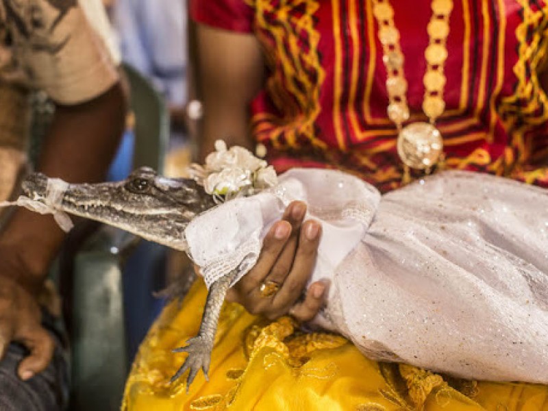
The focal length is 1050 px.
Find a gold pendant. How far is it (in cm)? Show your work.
Position in the image: (420, 145)
Endpoints: (414, 122), (425, 168)
Size in the image = √((425 - 414)² + (168 - 122)²) = 47 px
Physical size ≈ 4.0 cm
Distance from the camera = focal length × physical size / size in the image = 1050 × 4.0 / 47 = 89.4 cm
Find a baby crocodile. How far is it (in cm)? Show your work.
Position in the image: (148, 222)
Endpoints: (39, 173), (218, 319)
Size in the image = √((218 - 39)² + (319 - 173)²) = 231 px
Physical size ≈ 16.8 cm
Distance from the camera = focal length × physical size / size in the image = 1050 × 16.8 / 231 = 76.4 cm
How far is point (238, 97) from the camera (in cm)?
100.9
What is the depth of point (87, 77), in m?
0.959
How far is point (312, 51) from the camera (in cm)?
90.6
